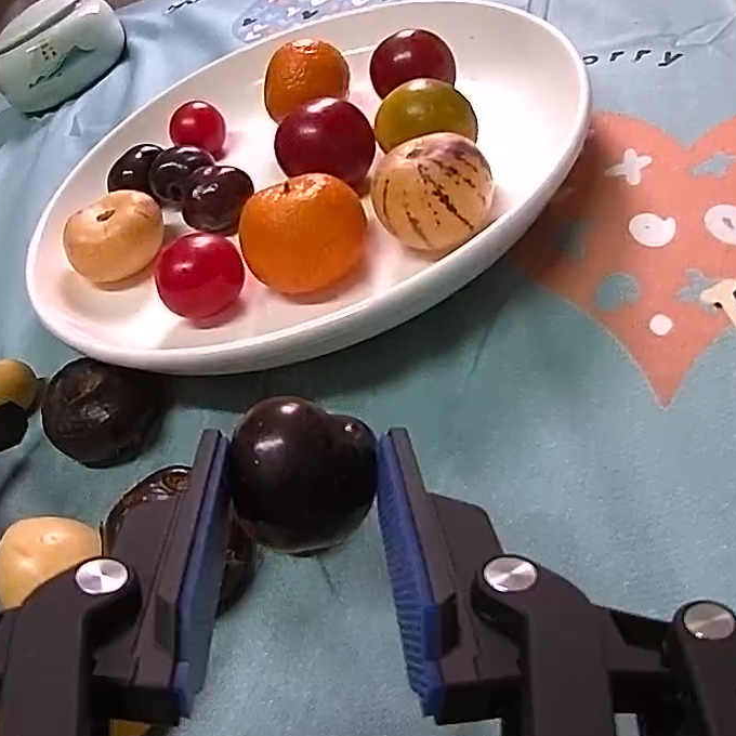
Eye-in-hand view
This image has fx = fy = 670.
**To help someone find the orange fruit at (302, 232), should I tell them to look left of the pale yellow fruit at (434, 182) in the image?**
Yes.

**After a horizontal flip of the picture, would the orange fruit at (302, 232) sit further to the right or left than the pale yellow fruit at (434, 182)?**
Right.

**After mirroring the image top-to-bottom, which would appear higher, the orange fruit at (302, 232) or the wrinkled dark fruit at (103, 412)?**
The wrinkled dark fruit.

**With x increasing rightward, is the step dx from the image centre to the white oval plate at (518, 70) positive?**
Yes.

